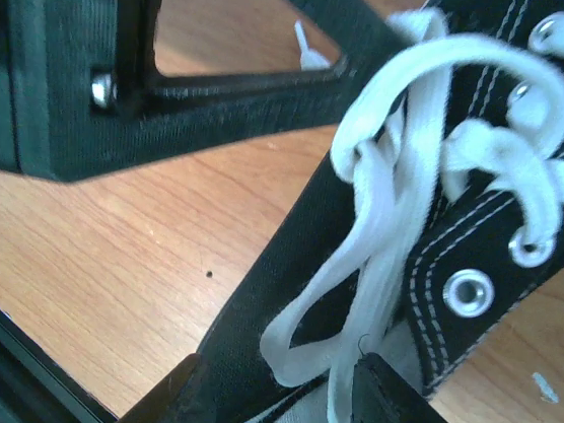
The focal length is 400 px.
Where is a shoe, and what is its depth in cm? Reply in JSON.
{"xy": [453, 194], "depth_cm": 9.7}
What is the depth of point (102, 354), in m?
0.185
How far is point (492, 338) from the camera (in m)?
0.132
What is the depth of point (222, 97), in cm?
8.2
